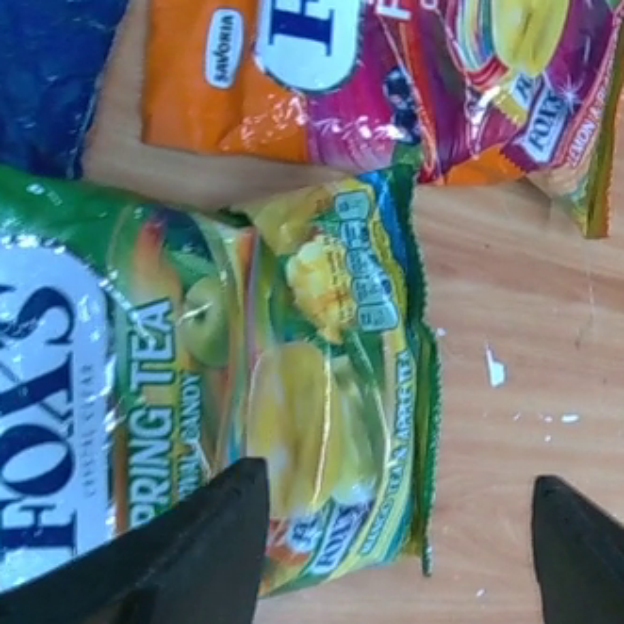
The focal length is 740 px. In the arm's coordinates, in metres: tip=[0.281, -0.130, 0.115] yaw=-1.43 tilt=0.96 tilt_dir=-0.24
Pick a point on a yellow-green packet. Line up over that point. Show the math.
Yellow-green packet: pixel (127, 379)
Spot straight below the gripper: (287, 456)
Offset right in the image ≈ -0.045 m
Offset up in the image ≈ 0.020 m
Image right, in the arm's axes = (cos(yaw), sin(yaw)) = (cos(-1.43), sin(-1.43)) = (0.140, -0.990)
Image up, in the arm's axes = (-sin(yaw), cos(yaw)) = (0.990, 0.140)
Move = offset right * image right + offset up * image up = -0.045 * (0.140, -0.990) + 0.020 * (0.990, 0.140) = (0.014, 0.047) m
Target = tip + move = (0.281, -0.130) + (0.014, 0.047) = (0.295, -0.083) m
Distance to move = sqrt(0.014^2 + 0.047^2) = 0.049 m
Already lined up (within 0.02 m)? 0.049 >= 0.02, so no
